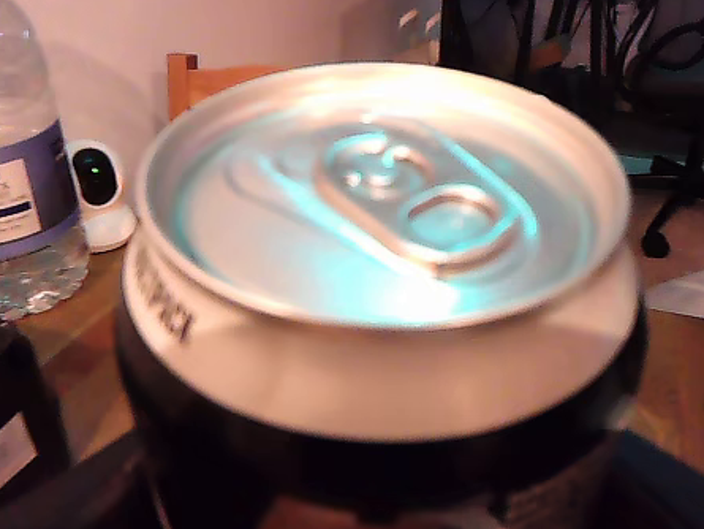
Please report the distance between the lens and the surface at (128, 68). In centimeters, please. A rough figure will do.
Around 93 cm.
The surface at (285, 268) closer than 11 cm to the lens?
Yes.
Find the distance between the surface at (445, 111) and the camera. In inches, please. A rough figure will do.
Around 4 in.
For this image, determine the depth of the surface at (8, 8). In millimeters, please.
Around 624 mm.
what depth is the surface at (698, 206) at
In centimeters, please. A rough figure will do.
Around 237 cm.
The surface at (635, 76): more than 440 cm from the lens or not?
No.
